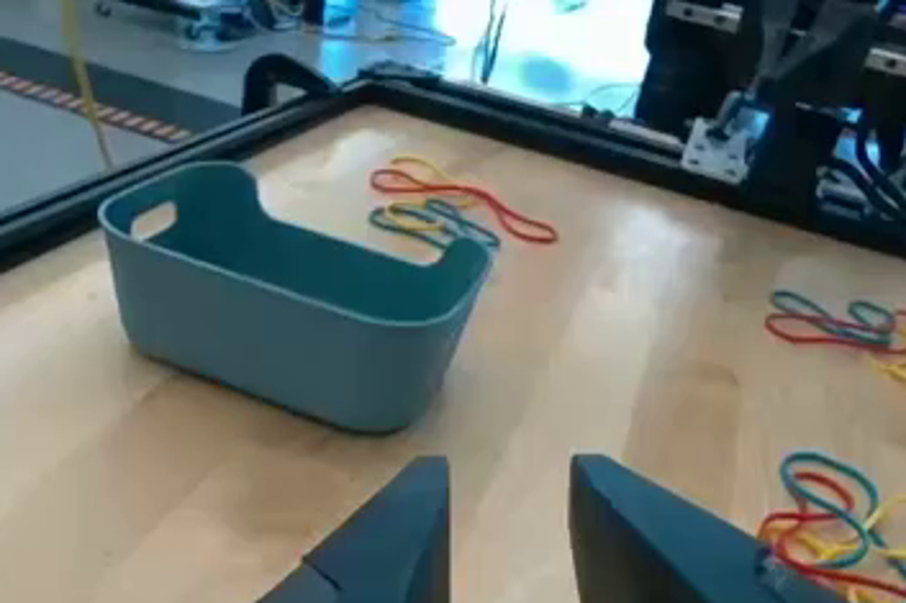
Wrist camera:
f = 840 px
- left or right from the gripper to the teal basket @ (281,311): Left.
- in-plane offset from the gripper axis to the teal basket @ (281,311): 0.07 m left; 0.03 m down.
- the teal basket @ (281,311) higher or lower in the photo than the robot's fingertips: Higher.
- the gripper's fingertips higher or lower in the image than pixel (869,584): Higher.
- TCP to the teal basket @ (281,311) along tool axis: 0.20 m.
